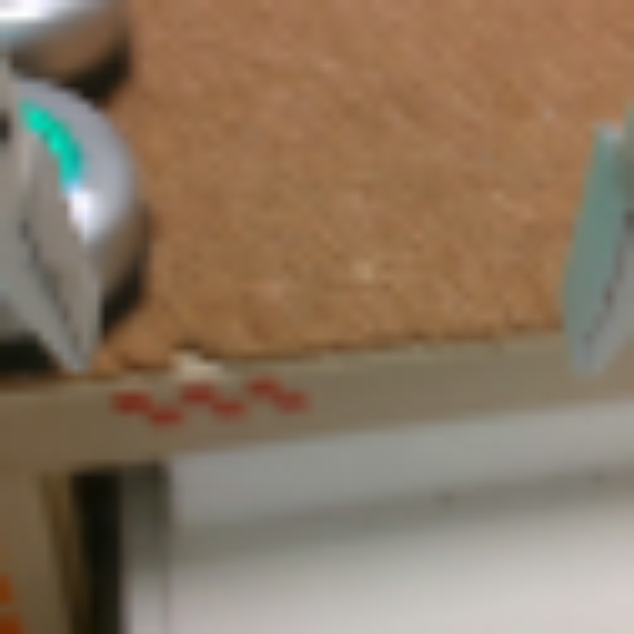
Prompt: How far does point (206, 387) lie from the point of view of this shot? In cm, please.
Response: 25.8 centimetres

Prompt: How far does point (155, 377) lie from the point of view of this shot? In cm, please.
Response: 25.1 centimetres

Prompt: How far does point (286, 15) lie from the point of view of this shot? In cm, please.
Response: 33.7 centimetres

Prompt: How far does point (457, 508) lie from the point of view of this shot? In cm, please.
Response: 36.2 centimetres

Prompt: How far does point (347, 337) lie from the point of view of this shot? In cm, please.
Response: 26.0 centimetres

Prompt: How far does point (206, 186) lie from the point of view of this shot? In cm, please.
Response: 28.9 centimetres

